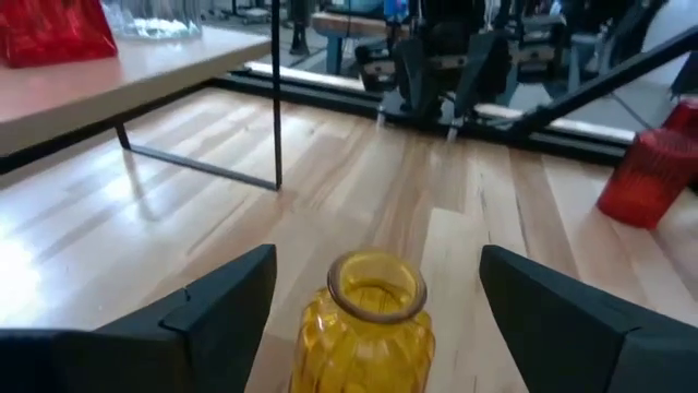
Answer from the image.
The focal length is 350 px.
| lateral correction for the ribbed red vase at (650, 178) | Right |
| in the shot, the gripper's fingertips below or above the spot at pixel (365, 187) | Below |
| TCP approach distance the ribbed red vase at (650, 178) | 9.4 inches |
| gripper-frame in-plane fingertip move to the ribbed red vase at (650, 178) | 11.3 inches to the right and 1.7 inches down |
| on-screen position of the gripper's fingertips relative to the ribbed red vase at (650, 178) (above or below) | Below |
